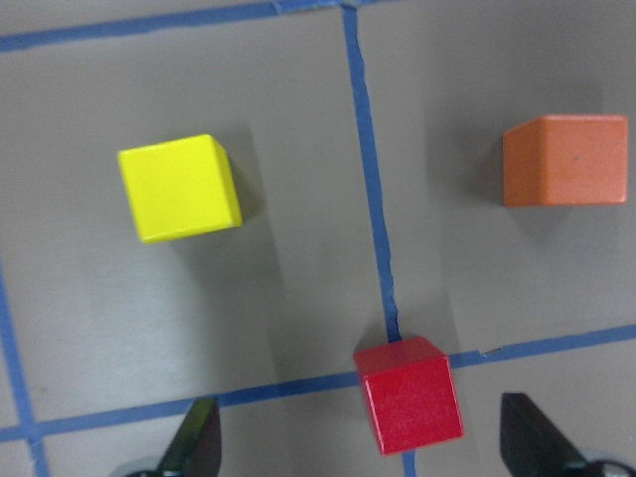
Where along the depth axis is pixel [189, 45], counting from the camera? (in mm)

Its depth is about 285 millimeters.

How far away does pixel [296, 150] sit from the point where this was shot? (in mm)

Close to 292 millimeters.

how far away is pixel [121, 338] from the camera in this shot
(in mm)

Roughly 293 millimeters from the viewpoint.

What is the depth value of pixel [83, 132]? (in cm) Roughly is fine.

Around 28 centimeters.

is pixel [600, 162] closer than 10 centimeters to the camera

no

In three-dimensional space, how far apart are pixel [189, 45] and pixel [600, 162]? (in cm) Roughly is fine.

Estimated: 25 centimeters.

